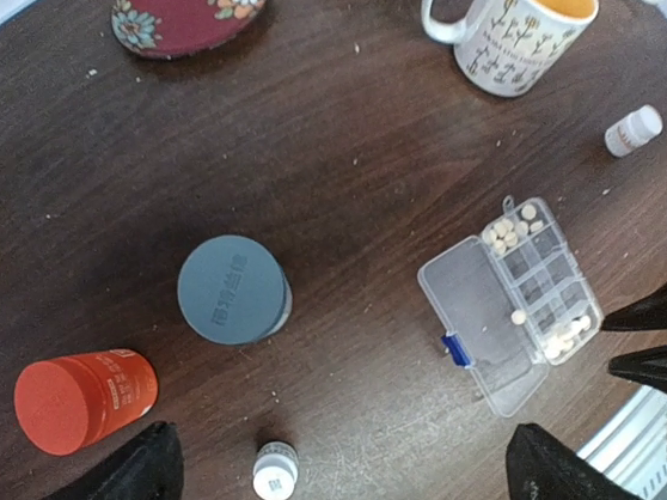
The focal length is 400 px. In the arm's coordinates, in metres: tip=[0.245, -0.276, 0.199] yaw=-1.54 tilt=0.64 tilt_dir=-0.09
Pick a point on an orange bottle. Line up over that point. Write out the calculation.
Orange bottle: at (74, 400)
Where the gripper would land: (322, 373)
Gap right in the picture ≈ -0.129 m
Gap up in the picture ≈ -0.011 m
Picture right, in the arm's axes = (cos(yaw), sin(yaw)) = (cos(-1.54), sin(-1.54)) = (0.031, -1.000)
Picture up, in the arm's axes = (-sin(yaw), cos(yaw)) = (1.000, 0.031)
Move = gap right * picture right + gap up * picture up = -0.129 * (0.031, -1.000) + (-0.011) * (1.000, 0.031) = (-0.015, 0.129) m
Target = tip + move = (0.245, -0.276) + (-0.015, 0.129) = (0.230, -0.147) m
Distance to move = sqrt((-0.015)^2 + 0.129^2) = 0.130 m
Lined up to begin with (within 0.02 m)? 0.130 >= 0.02, so no
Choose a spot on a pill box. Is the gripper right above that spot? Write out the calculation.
Pill box: at (481, 282)
Where the gripper would land: (322, 373)
Gap right in the picture ≈ 0.122 m
Gap up in the picture ≈ 0.067 m
Picture right, in the arm's axes = (cos(yaw), sin(yaw)) = (cos(-1.54), sin(-1.54)) = (0.031, -1.000)
Picture up, in the arm's axes = (-sin(yaw), cos(yaw)) = (1.000, 0.031)
Move = gap right * picture right + gap up * picture up = 0.122 * (0.031, -1.000) + 0.067 * (1.000, 0.031) = (0.071, -0.120) m
Target = tip + move = (0.245, -0.276) + (0.071, -0.120) = (0.316, -0.396) m
Distance to move = sqrt(0.071^2 + (-0.120)^2) = 0.139 m
Lined up (within 0.02 m)? 0.139 >= 0.02, so no
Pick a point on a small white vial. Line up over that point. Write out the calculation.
Small white vial: at (276, 468)
Where the gripper would land: (322, 373)
Gap right in the picture ≈ -0.030 m
Gap up in the picture ≈ -0.056 m
Picture right, in the arm's axes = (cos(yaw), sin(yaw)) = (cos(-1.54), sin(-1.54)) = (0.031, -1.000)
Picture up, in the arm's axes = (-sin(yaw), cos(yaw)) = (1.000, 0.031)
Move = gap right * picture right + gap up * picture up = -0.030 * (0.031, -1.000) + (-0.056) * (1.000, 0.031) = (-0.057, 0.028) m
Target = tip + move = (0.245, -0.276) + (-0.057, 0.028) = (0.188, -0.248) m
Distance to move = sqrt((-0.057)^2 + 0.028^2) = 0.064 m
Lined up to begin with (within 0.02 m)? 0.064 >= 0.02, so no
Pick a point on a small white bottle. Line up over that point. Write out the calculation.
Small white bottle: at (640, 127)
Where the gripper would land: (322, 373)
Gap right in the picture ≈ 0.288 m
Gap up in the picture ≈ 0.203 m
Picture right, in the arm's axes = (cos(yaw), sin(yaw)) = (cos(-1.54), sin(-1.54)) = (0.031, -1.000)
Picture up, in the arm's axes = (-sin(yaw), cos(yaw)) = (1.000, 0.031)
Move = gap right * picture right + gap up * picture up = 0.288 * (0.031, -1.000) + 0.203 * (1.000, 0.031) = (0.212, -0.282) m
Target = tip + move = (0.245, -0.276) + (0.212, -0.282) = (0.457, -0.558) m
Distance to move = sqrt(0.212^2 + (-0.282)^2) = 0.353 m
Lined up to begin with (within 0.02 m)? 0.353 >= 0.02, so no
